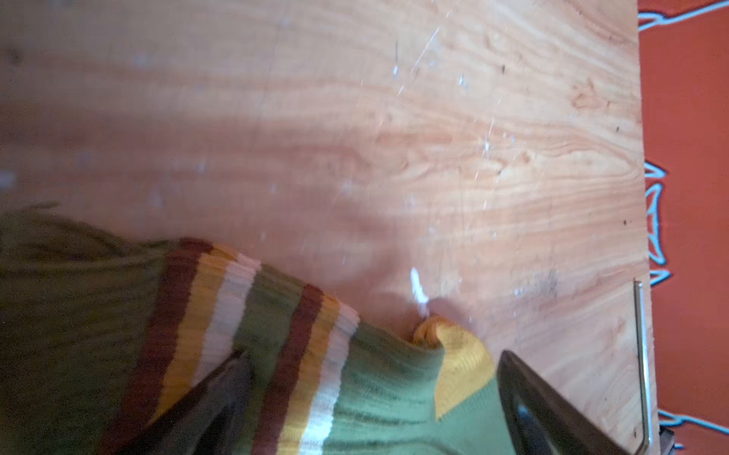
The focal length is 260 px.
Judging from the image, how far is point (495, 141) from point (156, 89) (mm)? 182 millimeters
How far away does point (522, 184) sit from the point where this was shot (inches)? 7.5 inches
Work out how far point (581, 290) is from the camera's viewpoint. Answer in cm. 23.5 centimeters
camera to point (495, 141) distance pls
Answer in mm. 176 millimeters
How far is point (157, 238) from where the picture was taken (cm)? 8.6 centimeters
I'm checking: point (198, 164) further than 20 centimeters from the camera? no
